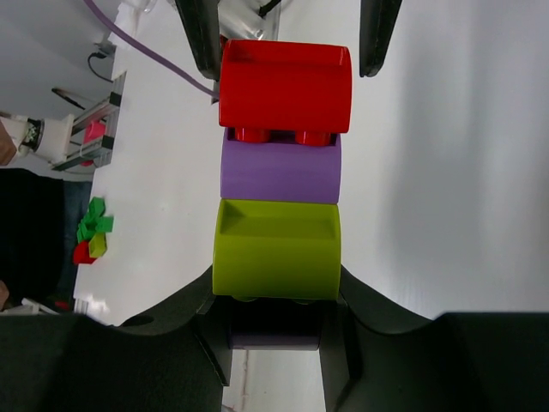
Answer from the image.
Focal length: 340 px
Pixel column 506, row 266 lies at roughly 24.0 centimeters from the camera.
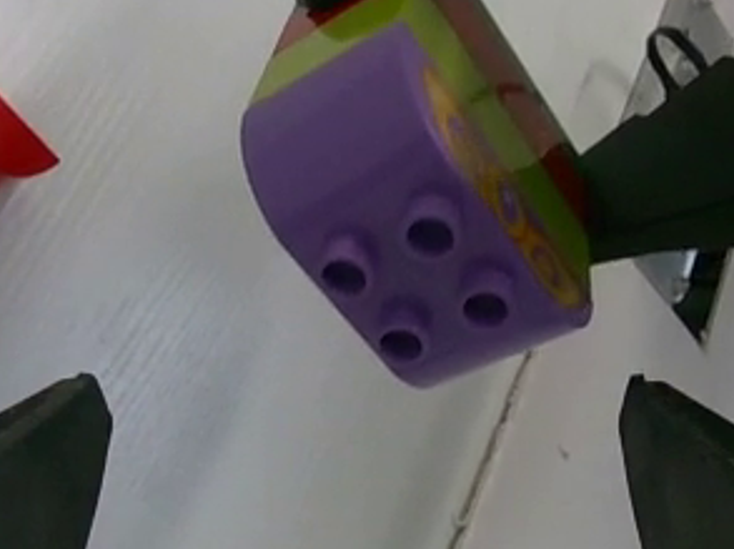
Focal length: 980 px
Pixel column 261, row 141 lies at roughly 15.7 centimeters from the camera.
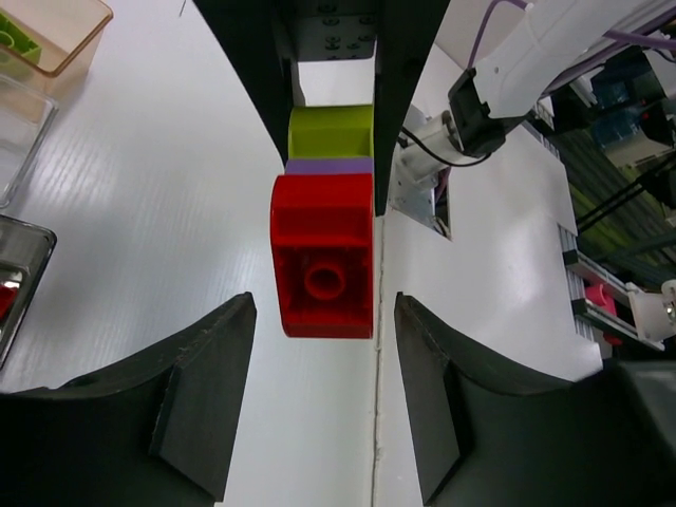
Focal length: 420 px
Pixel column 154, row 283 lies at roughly 31.9 centimeters from the camera.
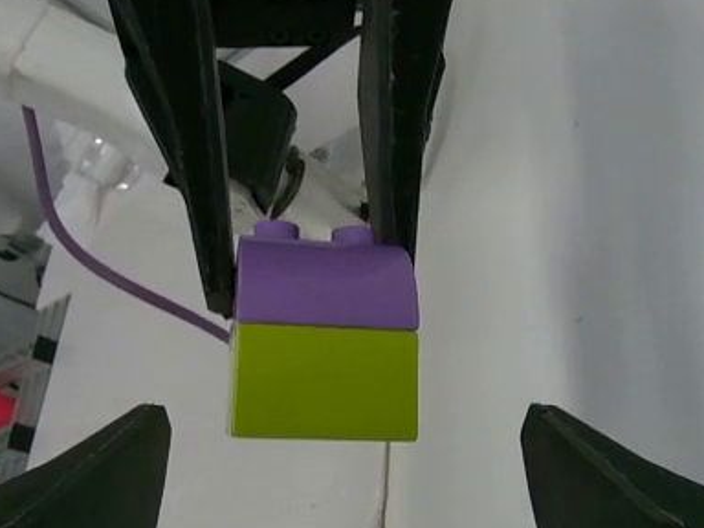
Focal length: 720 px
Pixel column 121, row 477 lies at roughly 11.7 centimeters from the camera.
